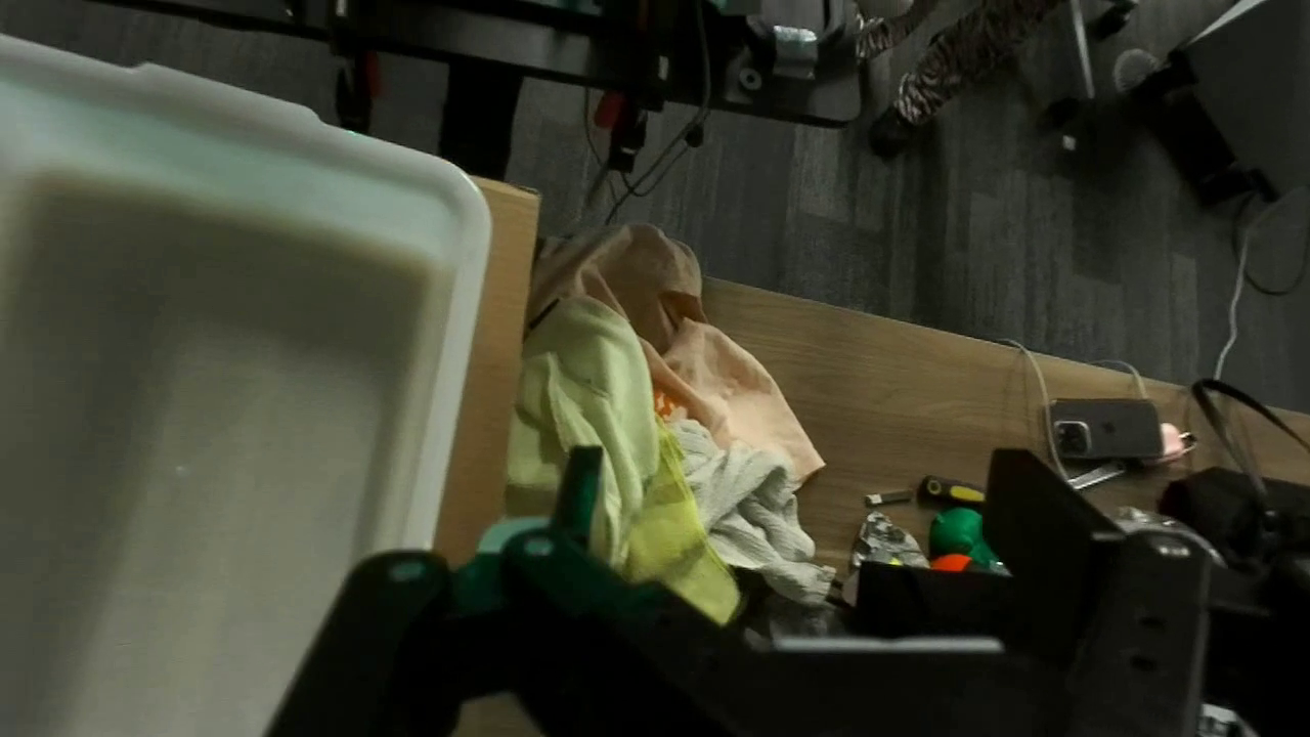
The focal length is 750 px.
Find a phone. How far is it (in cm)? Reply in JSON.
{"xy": [1102, 428], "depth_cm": 94.1}
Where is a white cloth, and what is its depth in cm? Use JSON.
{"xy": [743, 482], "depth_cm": 72.0}
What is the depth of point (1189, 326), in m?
2.110
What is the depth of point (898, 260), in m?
1.839
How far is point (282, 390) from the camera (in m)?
0.435
